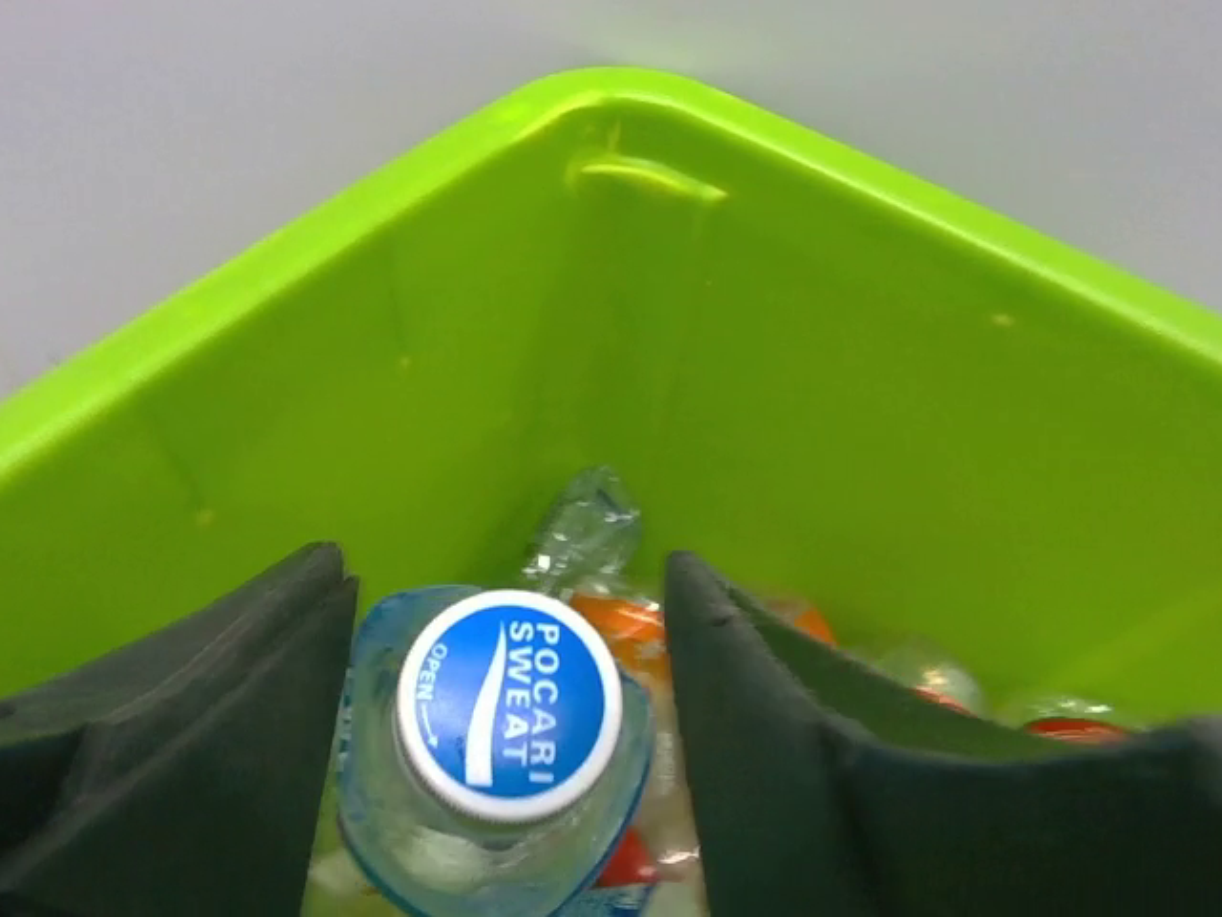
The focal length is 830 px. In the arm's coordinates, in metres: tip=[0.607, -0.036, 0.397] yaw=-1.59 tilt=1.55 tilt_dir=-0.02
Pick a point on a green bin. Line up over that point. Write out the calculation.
Green bin: at (959, 438)
Where the gripper would land: (501, 566)
Offset right in the picture: about 0.136 m
Offset up in the picture: about 0.083 m
Picture right, in the arm's axes = (cos(yaw), sin(yaw)) = (cos(-1.59), sin(-1.59)) = (-0.019, -1.000)
Picture up, in the arm's axes = (-sin(yaw), cos(yaw)) = (1.000, -0.019)
Move = offset right * picture right + offset up * picture up = 0.136 * (-0.019, -1.000) + 0.083 * (1.000, -0.019) = (0.080, -0.138) m
New position = tip + move = (0.607, -0.036) + (0.080, -0.138) = (0.687, -0.174) m
Distance to move = sqrt(0.080^2 + (-0.138)^2) = 0.160 m
Lined up to begin with (within 0.02 m)? 0.160 >= 0.02, so no
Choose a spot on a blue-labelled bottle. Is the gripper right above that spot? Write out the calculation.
Blue-labelled bottle: at (497, 717)
Where the gripper would land: (501, 566)
Offset right in the picture: about 0.000 m
Offset up in the picture: about -0.029 m
Picture right, in the arm's axes = (cos(yaw), sin(yaw)) = (cos(-1.59), sin(-1.59)) = (-0.019, -1.000)
Picture up, in the arm's axes = (-sin(yaw), cos(yaw)) = (1.000, -0.019)
Move = offset right * picture right + offset up * picture up = 0.000 * (-0.019, -1.000) + (-0.029) * (1.000, -0.019) = (-0.029, 0.001) m
New position = tip + move = (0.607, -0.036) + (-0.029, 0.001) = (0.578, -0.035) m
Distance to move = sqrt((-0.029)^2 + 0.001^2) = 0.029 m
Lined up (within 0.02 m)? 0.029 >= 0.02, so no
